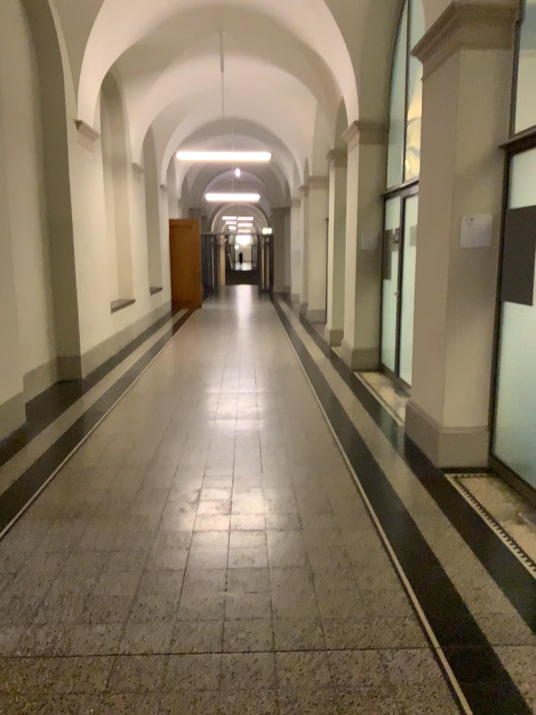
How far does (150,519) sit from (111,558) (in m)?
0.45

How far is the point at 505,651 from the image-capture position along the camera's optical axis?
2275mm

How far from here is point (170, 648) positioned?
7.53ft

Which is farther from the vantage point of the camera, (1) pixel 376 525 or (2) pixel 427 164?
(2) pixel 427 164

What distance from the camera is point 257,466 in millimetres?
4211

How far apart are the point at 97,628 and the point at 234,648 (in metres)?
0.58

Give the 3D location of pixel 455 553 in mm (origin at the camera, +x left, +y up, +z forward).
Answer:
(-936, -995, 2994)

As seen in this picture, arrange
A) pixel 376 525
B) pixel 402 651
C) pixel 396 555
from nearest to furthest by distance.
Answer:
1. pixel 402 651
2. pixel 396 555
3. pixel 376 525

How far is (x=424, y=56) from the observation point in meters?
4.02

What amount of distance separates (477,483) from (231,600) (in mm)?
2028

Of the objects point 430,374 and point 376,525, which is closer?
point 376,525

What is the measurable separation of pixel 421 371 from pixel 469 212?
1169mm

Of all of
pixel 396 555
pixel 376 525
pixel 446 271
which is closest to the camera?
pixel 396 555

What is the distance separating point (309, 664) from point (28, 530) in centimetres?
182

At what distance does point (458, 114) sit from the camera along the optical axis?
3885mm

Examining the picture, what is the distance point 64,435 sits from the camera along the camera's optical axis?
493 centimetres

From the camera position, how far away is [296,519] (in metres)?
3.39

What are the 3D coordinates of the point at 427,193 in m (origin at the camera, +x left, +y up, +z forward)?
(-1.10, 1.13, 4.12)

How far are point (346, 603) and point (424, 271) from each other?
2423 mm

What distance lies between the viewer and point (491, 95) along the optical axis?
3.86 meters

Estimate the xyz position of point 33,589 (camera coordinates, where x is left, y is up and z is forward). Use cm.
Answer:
(107, -106, 270)

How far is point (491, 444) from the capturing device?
433cm

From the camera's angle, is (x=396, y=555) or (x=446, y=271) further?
(x=446, y=271)
